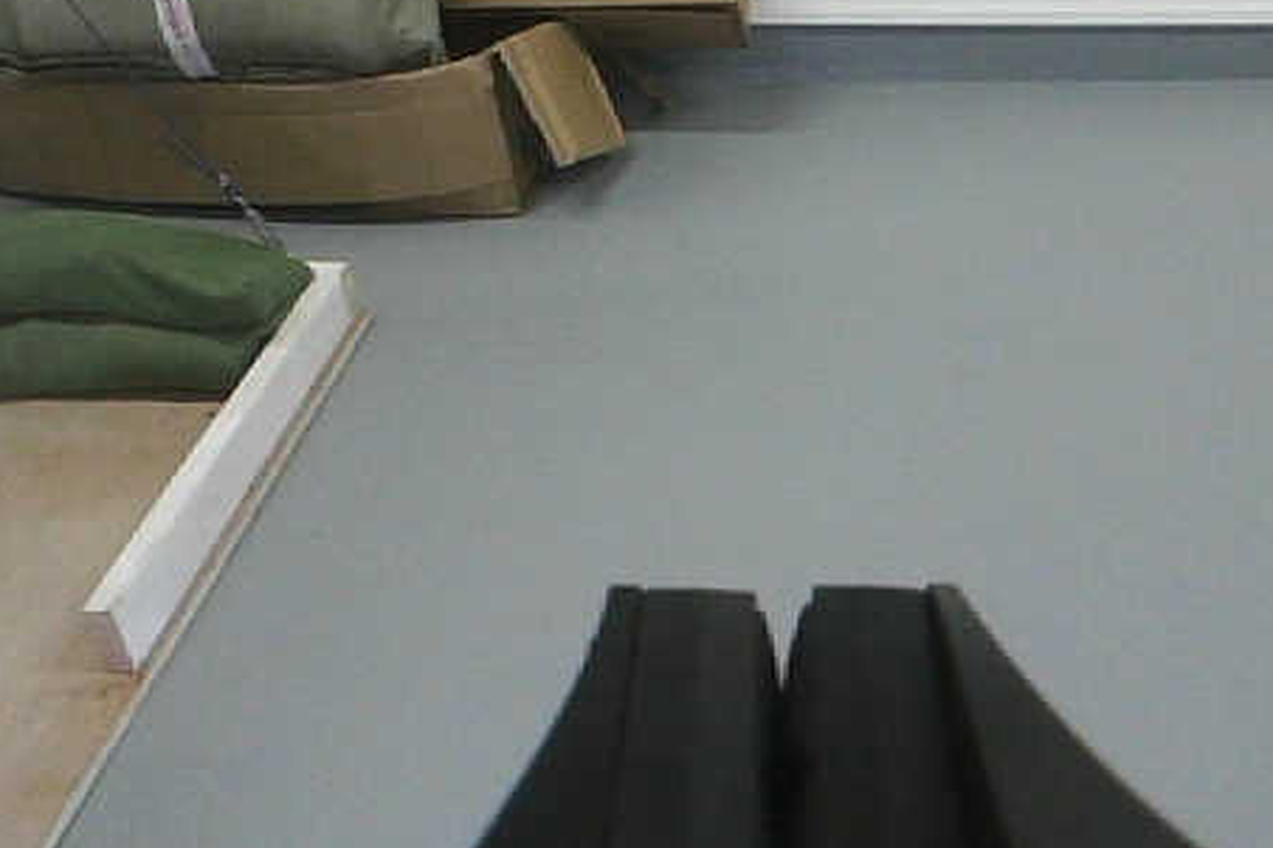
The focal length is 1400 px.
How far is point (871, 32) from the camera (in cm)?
252.5
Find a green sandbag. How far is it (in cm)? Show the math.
Position in the image: (46, 263)
Edge pixels: (95, 312), (100, 211)
Apparent span = √((100 − 95)² + (312 − 211)²) = 101 px
Real span ≈ 12.7 cm
Distance = focal length × real span / apparent span = 1400 × 12.7 / 101 = 176.0 cm
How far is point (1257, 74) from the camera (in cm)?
251.9
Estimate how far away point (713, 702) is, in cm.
11.6
